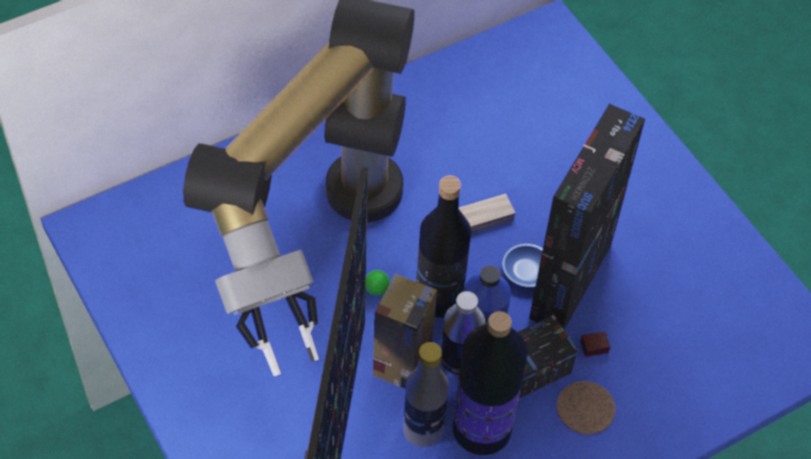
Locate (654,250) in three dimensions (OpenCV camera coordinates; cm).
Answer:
(40.2, 3.3, 235.7)

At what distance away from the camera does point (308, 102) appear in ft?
6.867

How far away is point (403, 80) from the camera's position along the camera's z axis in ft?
8.336

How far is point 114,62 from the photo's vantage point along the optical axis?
2177 mm

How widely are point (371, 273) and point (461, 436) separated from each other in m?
0.307

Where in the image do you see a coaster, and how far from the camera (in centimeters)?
(585,407), 218.7 centimeters

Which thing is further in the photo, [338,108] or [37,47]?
[338,108]

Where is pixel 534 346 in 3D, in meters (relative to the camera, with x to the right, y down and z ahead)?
(0.191, 0.174, 2.164)

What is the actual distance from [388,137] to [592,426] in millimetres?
529

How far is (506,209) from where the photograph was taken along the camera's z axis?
2367mm

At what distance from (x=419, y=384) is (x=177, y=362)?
1.358 feet

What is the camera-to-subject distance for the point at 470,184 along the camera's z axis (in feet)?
7.939

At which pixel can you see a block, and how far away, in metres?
[489,212], 2.363 metres

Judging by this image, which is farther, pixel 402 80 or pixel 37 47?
pixel 402 80

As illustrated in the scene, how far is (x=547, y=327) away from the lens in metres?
2.183

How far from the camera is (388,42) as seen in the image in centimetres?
208.2

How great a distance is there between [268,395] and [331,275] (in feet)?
0.760

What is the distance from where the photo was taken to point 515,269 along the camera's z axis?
2323 millimetres

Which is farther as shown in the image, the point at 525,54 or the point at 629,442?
the point at 525,54
